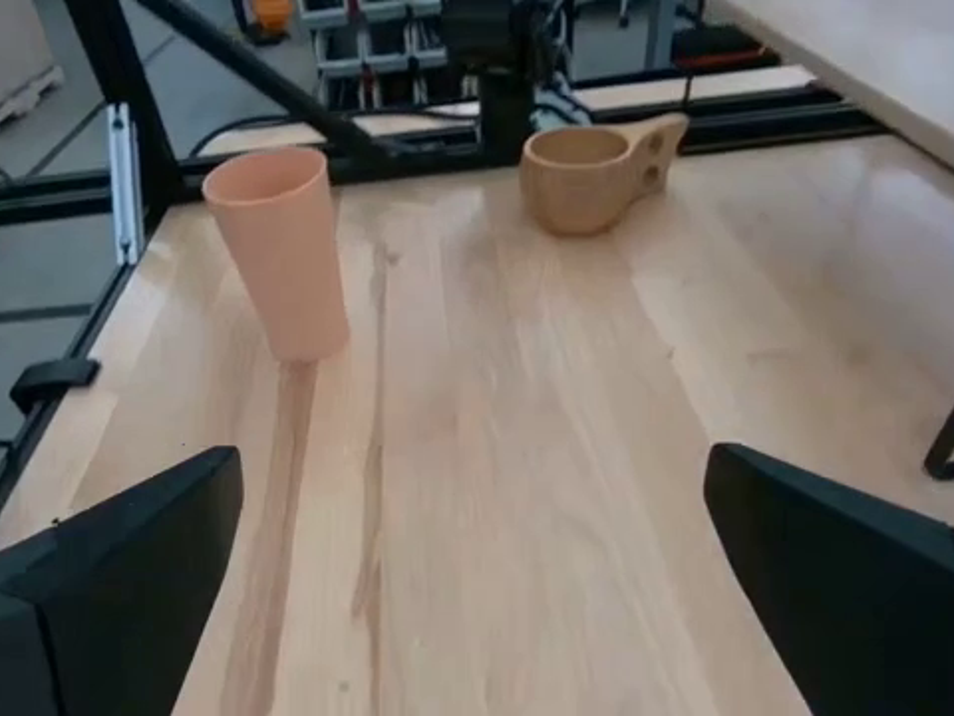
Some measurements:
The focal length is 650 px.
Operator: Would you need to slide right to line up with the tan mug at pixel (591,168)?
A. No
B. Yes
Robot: B.
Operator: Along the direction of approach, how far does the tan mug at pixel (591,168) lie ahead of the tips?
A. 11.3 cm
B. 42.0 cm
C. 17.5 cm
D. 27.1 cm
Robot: B.
